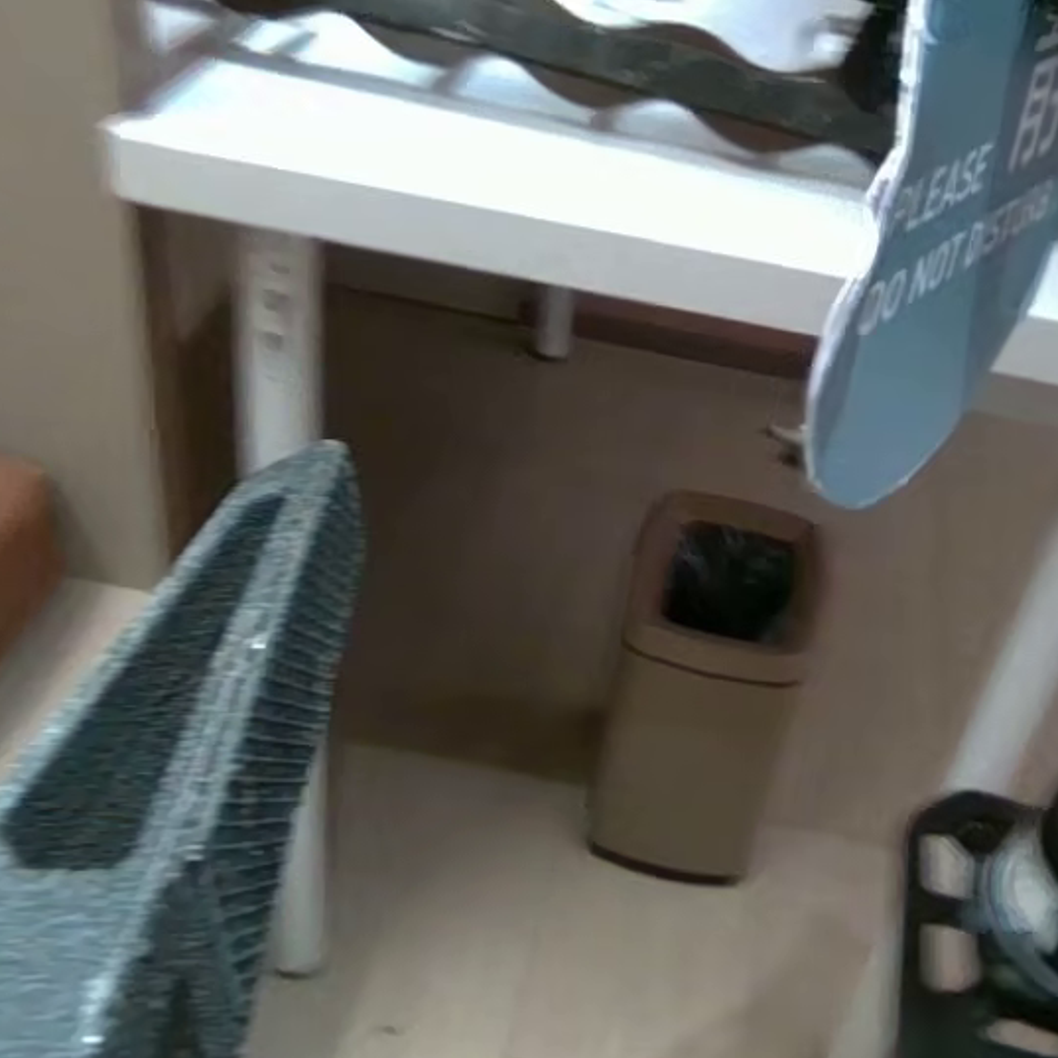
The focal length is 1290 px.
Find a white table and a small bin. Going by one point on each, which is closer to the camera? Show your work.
White table: pixel (615, 211), depth: about 60.4 cm
Small bin: pixel (708, 684), depth: about 104.7 cm
Depths: 60.4 < 104.7
Closer to the camera: white table
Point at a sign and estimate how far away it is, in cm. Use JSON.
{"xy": [974, 194], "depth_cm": 16.1}
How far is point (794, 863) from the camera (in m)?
1.228
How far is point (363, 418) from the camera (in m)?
1.652
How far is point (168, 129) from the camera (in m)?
0.602
